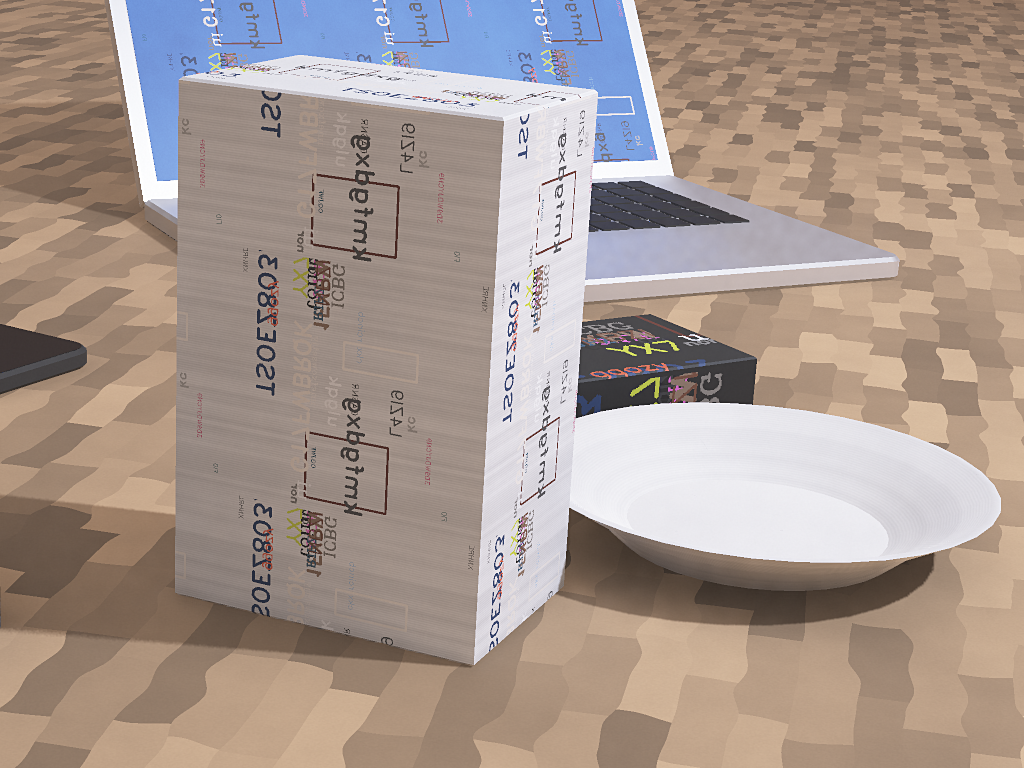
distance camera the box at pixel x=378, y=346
Roughly 0.511 meters.

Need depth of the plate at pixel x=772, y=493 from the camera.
Roughly 0.659 meters.

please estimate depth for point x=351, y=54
Roughly 1.096 meters.

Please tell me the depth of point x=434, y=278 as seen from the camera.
Roughly 0.500 meters.

